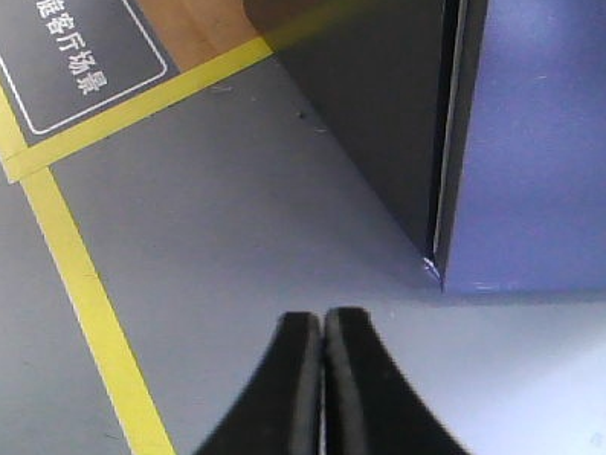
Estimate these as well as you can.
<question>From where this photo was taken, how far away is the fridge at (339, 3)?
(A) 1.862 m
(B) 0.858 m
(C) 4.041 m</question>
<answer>(B)</answer>
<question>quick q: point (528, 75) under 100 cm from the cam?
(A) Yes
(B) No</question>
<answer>(A)</answer>
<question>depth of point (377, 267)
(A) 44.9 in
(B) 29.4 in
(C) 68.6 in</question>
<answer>(A)</answer>
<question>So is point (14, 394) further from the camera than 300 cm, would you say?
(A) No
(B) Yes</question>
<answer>(A)</answer>
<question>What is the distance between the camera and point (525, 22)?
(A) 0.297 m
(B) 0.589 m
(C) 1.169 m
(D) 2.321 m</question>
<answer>(B)</answer>
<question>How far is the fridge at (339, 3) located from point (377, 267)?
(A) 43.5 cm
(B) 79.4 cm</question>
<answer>(A)</answer>
